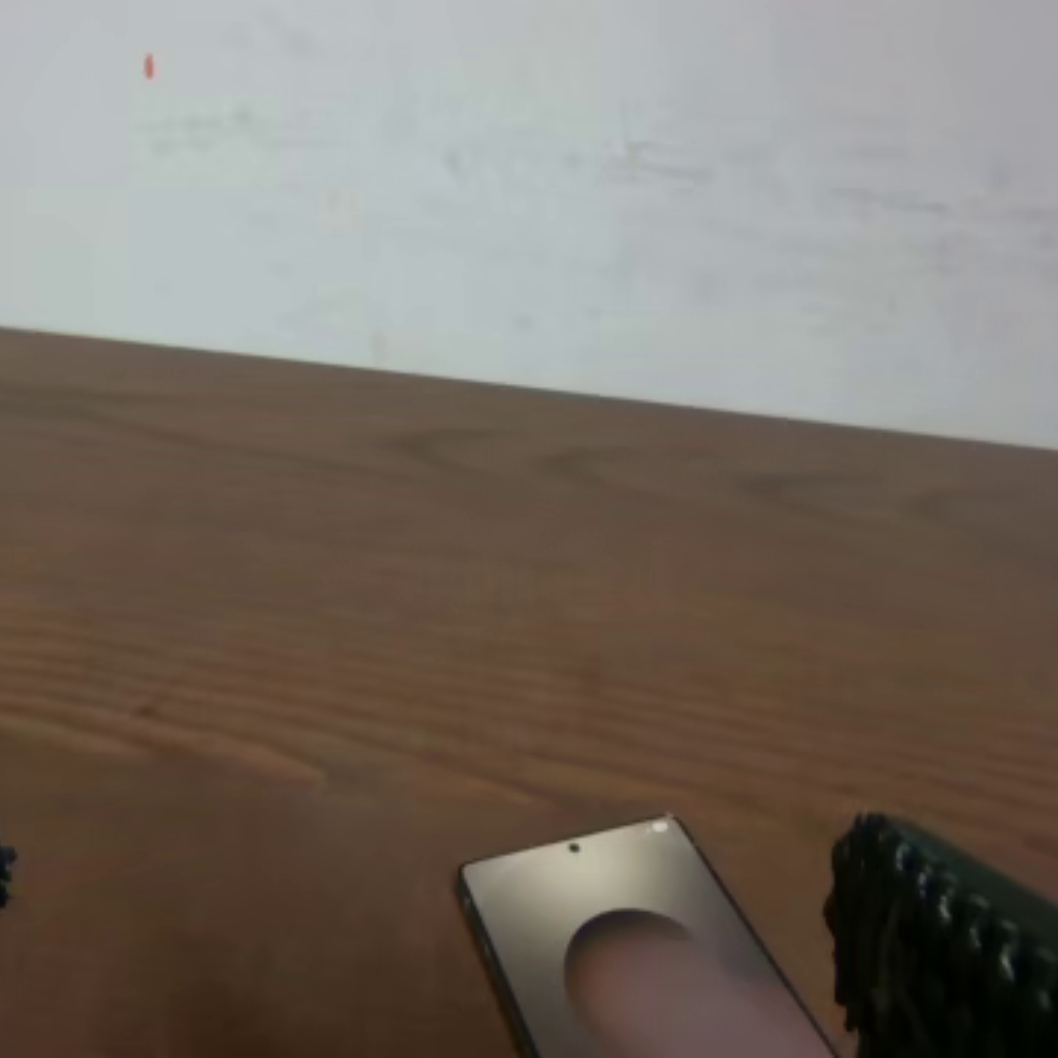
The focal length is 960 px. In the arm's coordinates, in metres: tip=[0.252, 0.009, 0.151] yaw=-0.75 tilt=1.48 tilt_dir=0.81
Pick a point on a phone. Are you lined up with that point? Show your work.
Phone: at (636, 974)
Going straight down, the gripper lands: below the image
Gap right in the image ≈ 0.075 m
Gap up in the image ≈ 0.093 m
Image right, in the arm's axes = (cos(yaw), sin(yaw)) = (cos(-0.75), sin(-0.75)) = (0.732, -0.682)
Image up, in the arm's axes = (-sin(yaw), cos(yaw)) = (0.682, 0.732)
Move = gap right × image right + gap up × image up = 0.075 × (0.732, -0.682) + 0.093 × (0.682, 0.732) = (0.118, 0.017) m
Goal = tip + move = (0.252, 0.009) + (0.118, 0.017) = (0.370, 0.026) m
Length of the move = √(0.118² + 0.017²) = 0.119 m
Lined up (within 0.02 m)? 0.119 ≥ 0.02, so no
